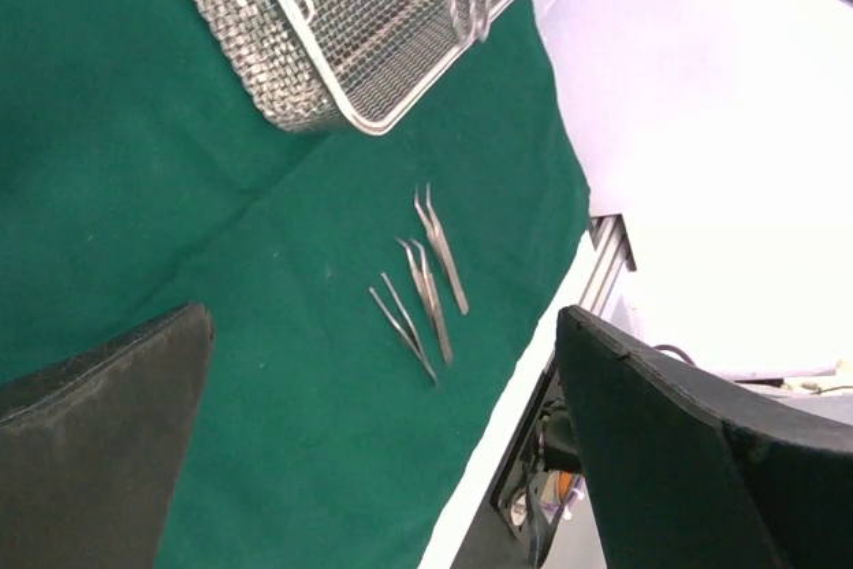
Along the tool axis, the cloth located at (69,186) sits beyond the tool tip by 0.09 m.
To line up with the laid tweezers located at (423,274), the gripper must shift right.
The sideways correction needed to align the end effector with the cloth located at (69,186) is 0.13 m to the left.
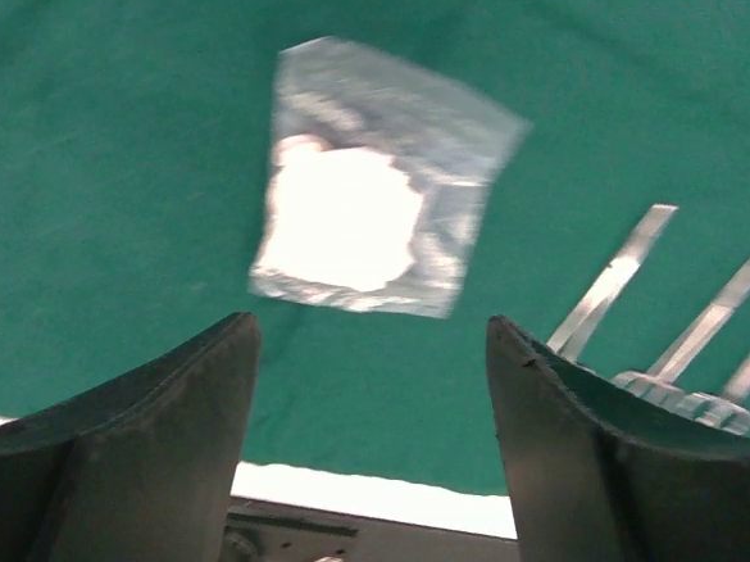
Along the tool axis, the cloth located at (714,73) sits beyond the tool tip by 0.16 m.
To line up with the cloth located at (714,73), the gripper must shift right.
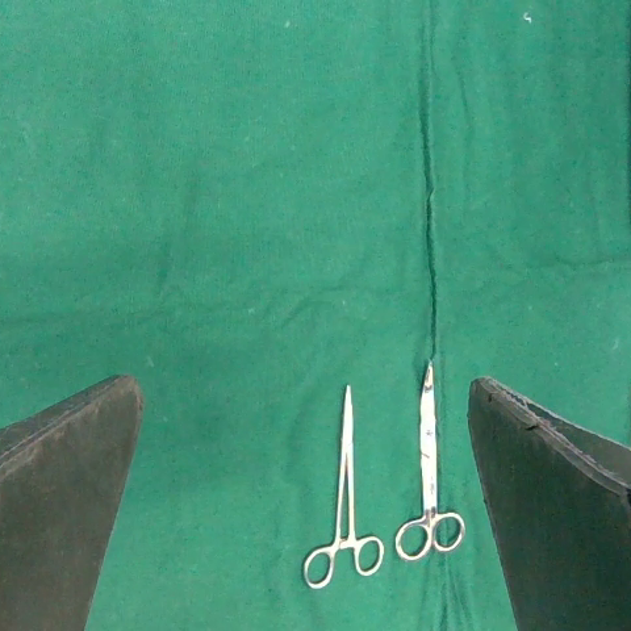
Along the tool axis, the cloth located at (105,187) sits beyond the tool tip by 0.14 m.
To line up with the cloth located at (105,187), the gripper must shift left.
